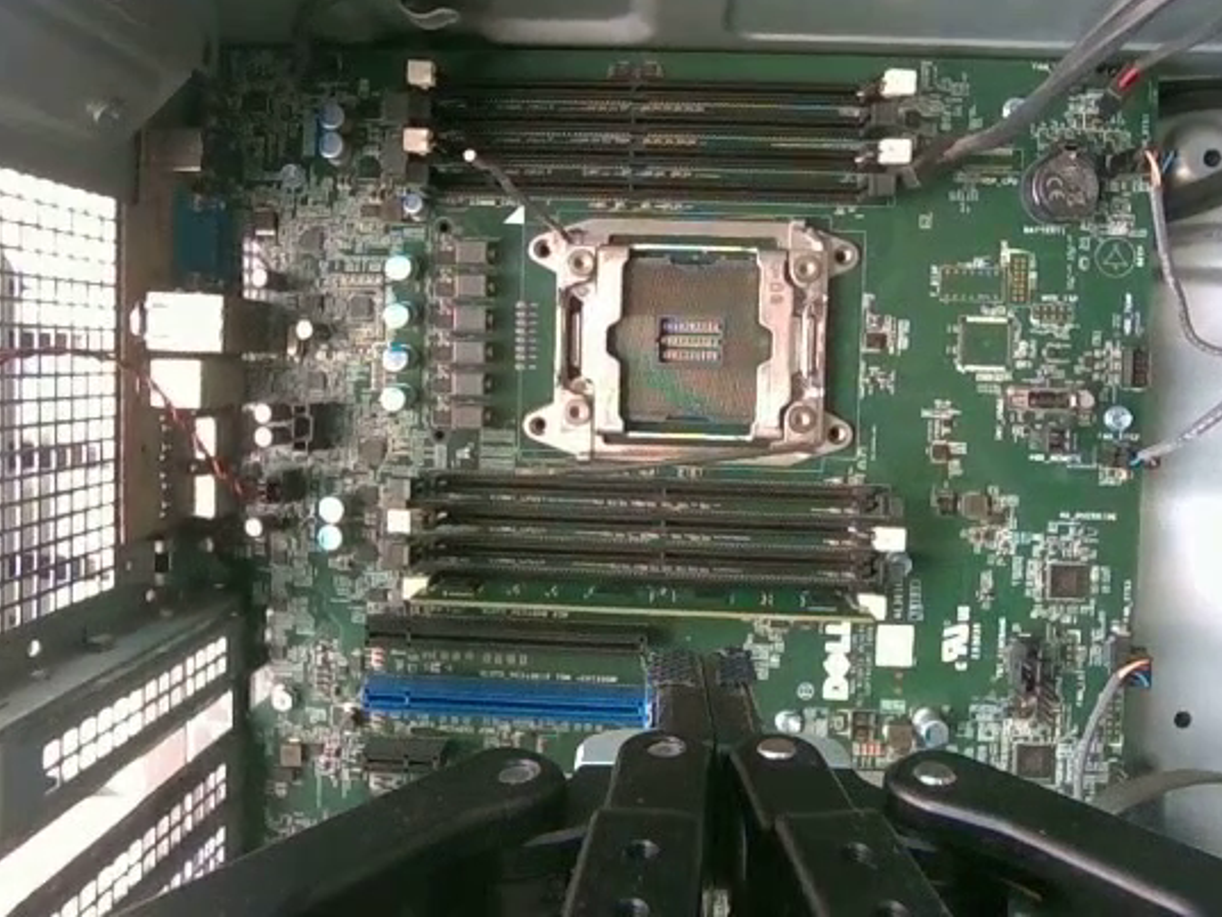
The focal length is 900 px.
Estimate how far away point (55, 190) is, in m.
0.229
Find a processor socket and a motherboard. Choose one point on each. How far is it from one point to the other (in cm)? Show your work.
Processor socket: pixel (689, 322), depth ≈ 28.2 cm
Motherboard: pixel (644, 375), depth ≈ 28.2 cm
Gap in the image plane ≈ 2.2 cm
Depth gap = 28.2 - 28.2 = 0.0 cm
Distance = √(gap in the image plane² + depth gap²) = √(2.2² + 0.0²) = 2.2 cm
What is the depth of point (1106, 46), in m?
0.201
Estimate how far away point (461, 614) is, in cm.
28.9
